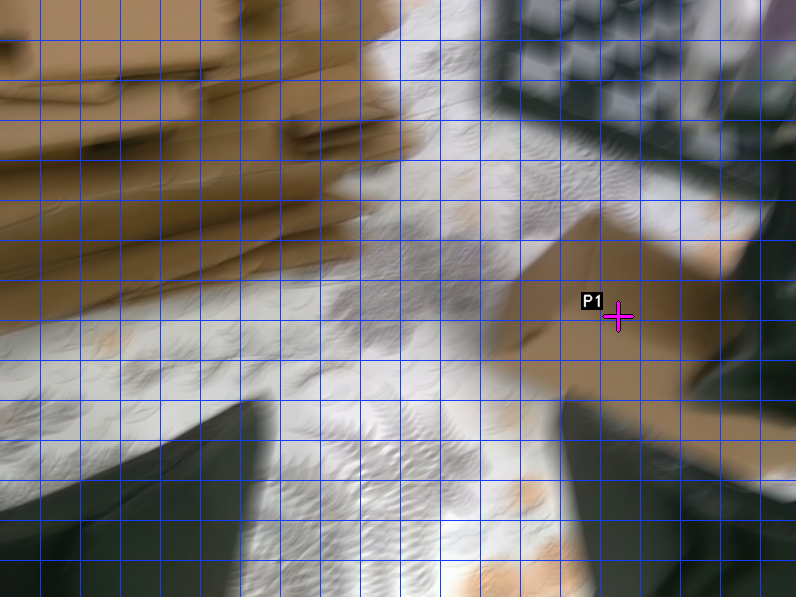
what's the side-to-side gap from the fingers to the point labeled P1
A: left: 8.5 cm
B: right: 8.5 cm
B
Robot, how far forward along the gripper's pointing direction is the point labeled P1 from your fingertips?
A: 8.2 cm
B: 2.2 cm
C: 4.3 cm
A
